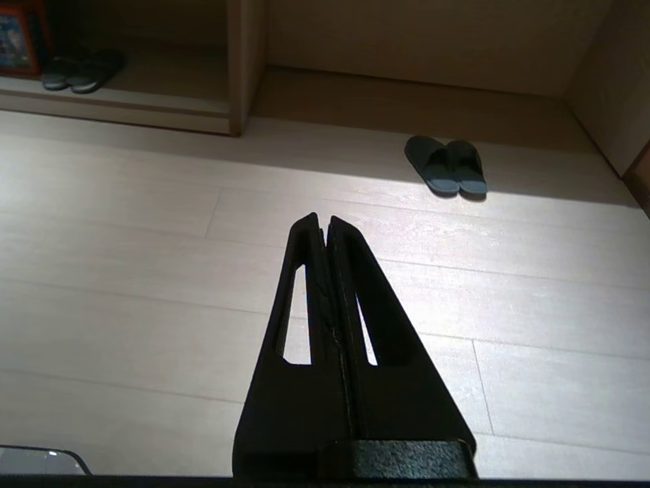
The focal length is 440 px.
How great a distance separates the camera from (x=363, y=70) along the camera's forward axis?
171.4 centimetres

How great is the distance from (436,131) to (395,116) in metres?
0.150

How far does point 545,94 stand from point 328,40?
871 millimetres

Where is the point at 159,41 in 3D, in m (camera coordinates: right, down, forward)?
(-0.622, -0.760, 1.585)

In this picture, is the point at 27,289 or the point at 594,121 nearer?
the point at 27,289

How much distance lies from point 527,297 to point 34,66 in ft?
5.098

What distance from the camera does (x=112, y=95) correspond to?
1287mm

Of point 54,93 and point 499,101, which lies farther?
point 499,101

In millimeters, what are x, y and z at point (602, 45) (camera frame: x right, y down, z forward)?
(938, -672, 1547)

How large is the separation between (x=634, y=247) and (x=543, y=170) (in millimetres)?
343

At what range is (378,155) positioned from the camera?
1.356m

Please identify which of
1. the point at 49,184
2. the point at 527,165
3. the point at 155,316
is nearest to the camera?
the point at 155,316

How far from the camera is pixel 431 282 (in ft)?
3.325

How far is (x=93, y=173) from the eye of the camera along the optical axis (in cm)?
113.7

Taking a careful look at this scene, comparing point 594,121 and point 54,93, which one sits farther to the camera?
point 594,121

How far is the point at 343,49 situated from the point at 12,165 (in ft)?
3.895

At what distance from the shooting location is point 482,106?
166.4cm

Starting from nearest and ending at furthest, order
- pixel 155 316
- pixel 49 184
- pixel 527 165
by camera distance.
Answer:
pixel 155 316
pixel 49 184
pixel 527 165

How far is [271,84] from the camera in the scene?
1601 mm

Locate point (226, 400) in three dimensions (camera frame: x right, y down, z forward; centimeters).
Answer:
(-17.3, 27.4, 75.0)

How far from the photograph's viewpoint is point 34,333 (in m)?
0.786

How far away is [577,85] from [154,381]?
5.710 ft

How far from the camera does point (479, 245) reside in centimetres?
112.4
